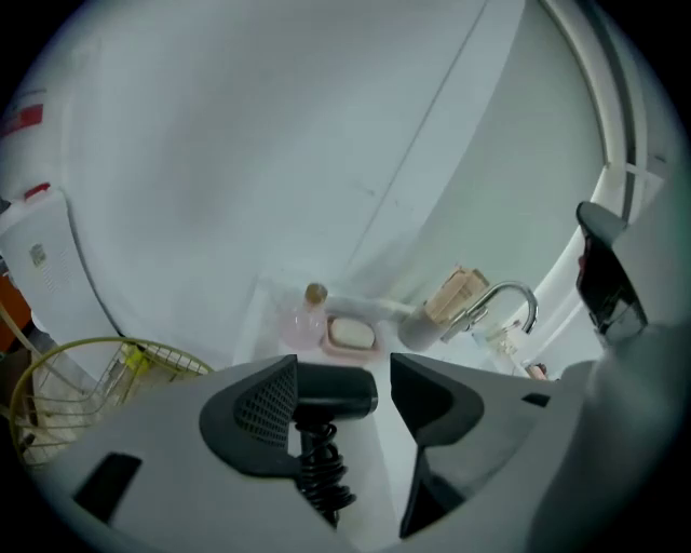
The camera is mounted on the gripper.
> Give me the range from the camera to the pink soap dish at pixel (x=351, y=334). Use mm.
300 mm
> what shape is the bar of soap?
a rounded oval
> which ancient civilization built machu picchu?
machu picchu was built by the inca in the 15th century.
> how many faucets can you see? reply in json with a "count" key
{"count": 1}
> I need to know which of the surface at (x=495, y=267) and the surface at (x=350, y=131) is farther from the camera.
The surface at (x=495, y=267)
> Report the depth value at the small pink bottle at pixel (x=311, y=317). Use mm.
245 mm
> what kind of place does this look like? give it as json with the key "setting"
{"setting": "a white sink area by a wall"}
